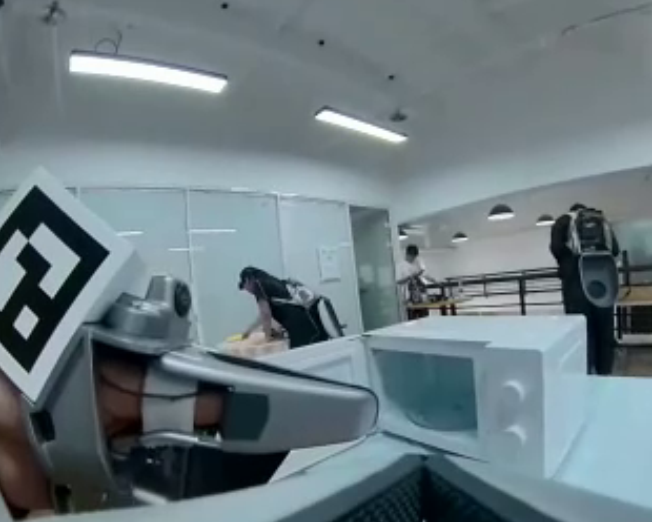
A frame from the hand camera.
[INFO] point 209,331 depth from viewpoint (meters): 3.38
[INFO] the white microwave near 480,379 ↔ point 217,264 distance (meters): 3.42
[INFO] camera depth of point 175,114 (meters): 3.52
